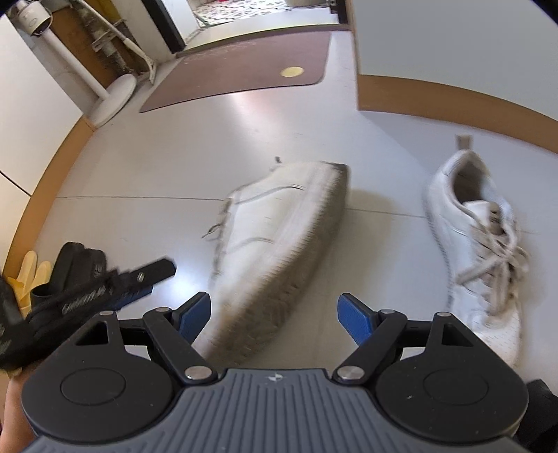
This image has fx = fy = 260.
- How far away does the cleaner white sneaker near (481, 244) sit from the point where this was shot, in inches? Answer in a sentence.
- From the viewpoint of this photo, the cleaner white sneaker near (481, 244) is 7.8 inches away.
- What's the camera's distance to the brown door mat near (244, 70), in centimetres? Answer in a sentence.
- From the viewpoint of this photo, the brown door mat near (244, 70) is 62.2 centimetres away.
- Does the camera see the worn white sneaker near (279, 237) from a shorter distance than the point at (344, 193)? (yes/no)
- yes
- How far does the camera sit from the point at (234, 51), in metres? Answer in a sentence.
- From the viewpoint of this photo, the point at (234, 51) is 0.710 metres away.
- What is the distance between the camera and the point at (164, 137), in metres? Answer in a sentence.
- In camera coordinates, the point at (164, 137) has a depth of 0.571 metres.
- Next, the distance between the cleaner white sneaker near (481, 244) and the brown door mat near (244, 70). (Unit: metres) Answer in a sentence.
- The actual distance between the cleaner white sneaker near (481, 244) and the brown door mat near (244, 70) is close to 0.706 metres.
